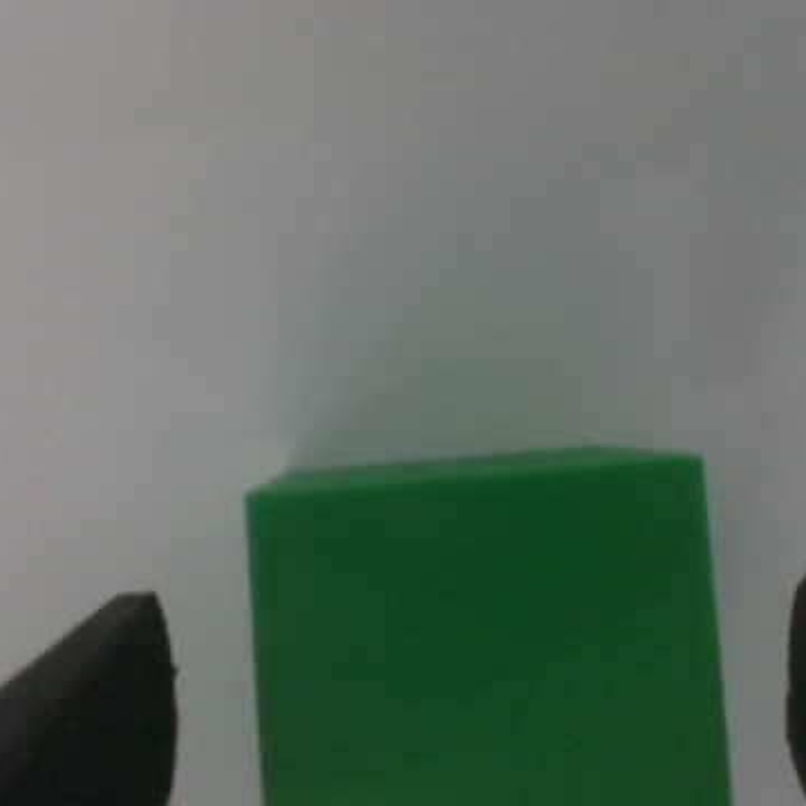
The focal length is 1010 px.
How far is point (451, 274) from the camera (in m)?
0.168
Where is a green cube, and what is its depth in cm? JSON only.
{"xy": [484, 596], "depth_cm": 11.6}
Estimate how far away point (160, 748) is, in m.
0.113
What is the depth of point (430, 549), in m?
0.116
